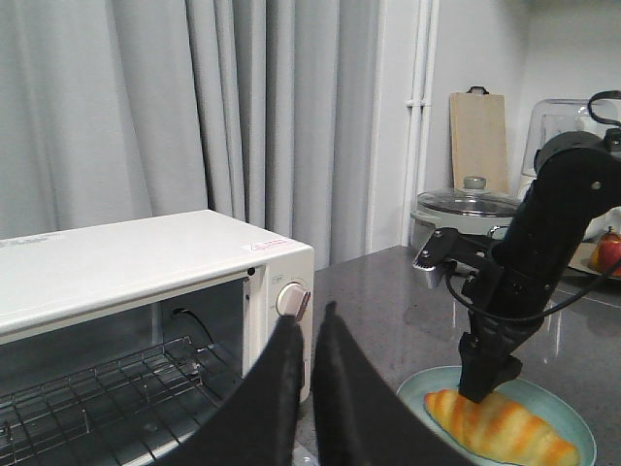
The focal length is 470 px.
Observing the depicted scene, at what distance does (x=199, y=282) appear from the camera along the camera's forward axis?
0.405 metres

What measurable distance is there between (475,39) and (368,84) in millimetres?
424

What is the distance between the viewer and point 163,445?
0.449 m

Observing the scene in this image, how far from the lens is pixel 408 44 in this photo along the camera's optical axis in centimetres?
110.1

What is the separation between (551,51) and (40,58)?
1.320 meters

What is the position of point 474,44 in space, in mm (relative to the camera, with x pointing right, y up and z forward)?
(432, 442, 1265)

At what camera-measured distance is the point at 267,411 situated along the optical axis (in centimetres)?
7.0

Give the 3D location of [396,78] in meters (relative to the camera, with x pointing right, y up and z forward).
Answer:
(0.196, 0.307, 1.099)

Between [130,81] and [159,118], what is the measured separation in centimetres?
7.1

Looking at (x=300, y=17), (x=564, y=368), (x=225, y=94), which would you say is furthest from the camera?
(x=300, y=17)

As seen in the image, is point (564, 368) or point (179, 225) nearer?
point (179, 225)

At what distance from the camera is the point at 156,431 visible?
0.471 m

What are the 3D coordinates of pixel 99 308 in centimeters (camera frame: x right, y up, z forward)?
(-15.5, -7.1, 35.0)

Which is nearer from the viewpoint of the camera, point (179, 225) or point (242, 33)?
point (179, 225)

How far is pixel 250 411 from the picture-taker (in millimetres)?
70

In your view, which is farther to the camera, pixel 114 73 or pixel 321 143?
pixel 321 143

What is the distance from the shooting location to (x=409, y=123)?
45.86 inches

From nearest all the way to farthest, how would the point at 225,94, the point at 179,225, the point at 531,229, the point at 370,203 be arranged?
the point at 531,229
the point at 179,225
the point at 225,94
the point at 370,203

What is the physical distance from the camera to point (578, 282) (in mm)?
956

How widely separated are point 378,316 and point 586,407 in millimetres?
300

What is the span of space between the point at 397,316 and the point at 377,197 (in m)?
0.432

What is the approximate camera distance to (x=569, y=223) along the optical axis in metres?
0.374

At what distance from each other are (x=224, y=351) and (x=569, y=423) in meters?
0.381
